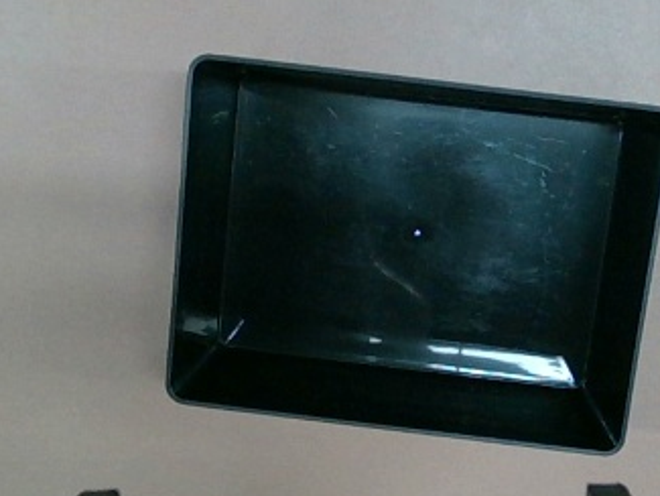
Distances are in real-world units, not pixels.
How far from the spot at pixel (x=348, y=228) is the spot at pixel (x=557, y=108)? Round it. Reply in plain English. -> The distance separating the spot at pixel (x=557, y=108) and the spot at pixel (x=348, y=228) is roughly 19 centimeters.
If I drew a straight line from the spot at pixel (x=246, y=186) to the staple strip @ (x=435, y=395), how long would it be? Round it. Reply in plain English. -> I can't find the staple strip in this picture.
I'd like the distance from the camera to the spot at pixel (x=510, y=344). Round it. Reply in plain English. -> The spot at pixel (x=510, y=344) appears at a camera distance of 63 centimeters.
